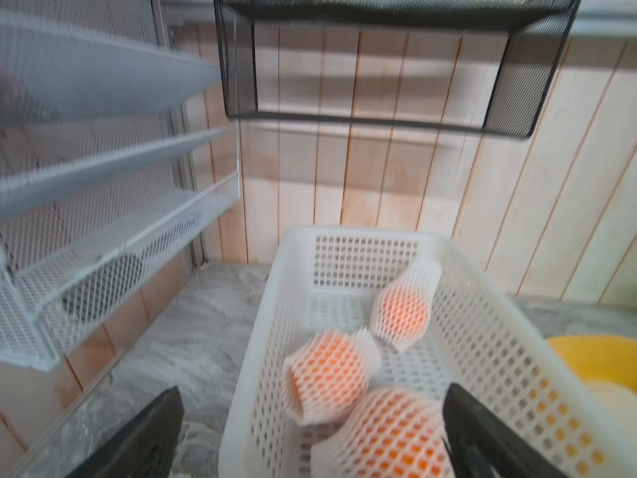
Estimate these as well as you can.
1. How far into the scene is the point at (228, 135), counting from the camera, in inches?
17.4 in
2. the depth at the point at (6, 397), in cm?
24.8 cm
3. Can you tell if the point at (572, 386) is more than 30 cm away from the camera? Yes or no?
No
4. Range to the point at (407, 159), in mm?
435 mm
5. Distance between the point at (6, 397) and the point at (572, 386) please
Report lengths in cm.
49.2 cm
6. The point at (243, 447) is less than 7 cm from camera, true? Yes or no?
No
